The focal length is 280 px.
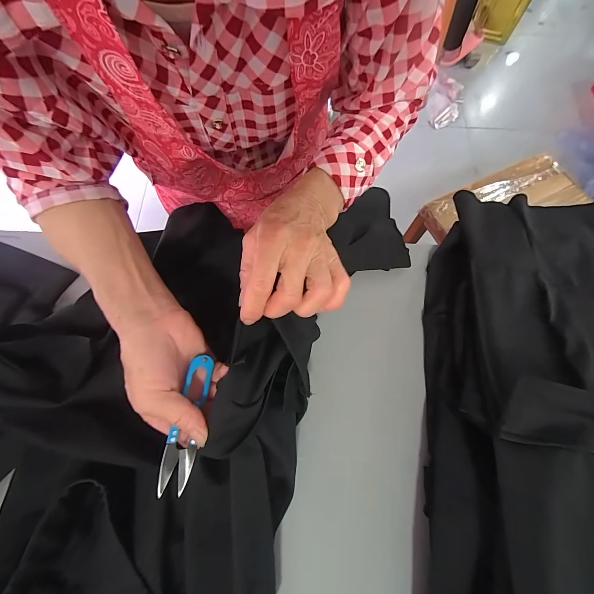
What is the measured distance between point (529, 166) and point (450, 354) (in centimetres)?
72.6

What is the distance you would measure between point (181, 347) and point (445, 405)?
10.24 inches

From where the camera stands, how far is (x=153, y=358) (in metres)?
0.203

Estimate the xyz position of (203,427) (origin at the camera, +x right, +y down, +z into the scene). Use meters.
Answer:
(-0.070, 0.098, 0.212)

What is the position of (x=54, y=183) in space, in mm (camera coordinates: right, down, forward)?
(-212, -99, 248)

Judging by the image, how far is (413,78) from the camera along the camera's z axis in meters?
0.257

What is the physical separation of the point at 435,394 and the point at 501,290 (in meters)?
0.130

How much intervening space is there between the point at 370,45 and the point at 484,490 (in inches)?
14.45

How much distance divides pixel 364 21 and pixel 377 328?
294mm

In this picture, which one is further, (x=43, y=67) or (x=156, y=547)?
(x=156, y=547)

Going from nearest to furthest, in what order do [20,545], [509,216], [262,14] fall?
[262,14] → [20,545] → [509,216]

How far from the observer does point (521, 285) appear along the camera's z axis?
1.000ft

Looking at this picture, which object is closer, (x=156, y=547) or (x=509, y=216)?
(x=156, y=547)

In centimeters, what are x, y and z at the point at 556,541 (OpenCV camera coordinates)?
(18.1, 17.0, 19.8)

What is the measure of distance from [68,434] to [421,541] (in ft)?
1.108

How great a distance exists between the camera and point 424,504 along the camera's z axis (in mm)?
283

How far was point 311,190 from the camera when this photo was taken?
25.0 cm

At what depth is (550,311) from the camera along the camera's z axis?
294 millimetres

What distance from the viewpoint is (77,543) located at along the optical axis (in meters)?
0.266

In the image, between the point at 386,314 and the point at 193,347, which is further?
the point at 386,314

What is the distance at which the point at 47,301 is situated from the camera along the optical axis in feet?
1.168

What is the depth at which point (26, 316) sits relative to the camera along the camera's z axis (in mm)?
340

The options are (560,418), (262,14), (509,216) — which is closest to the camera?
(262,14)
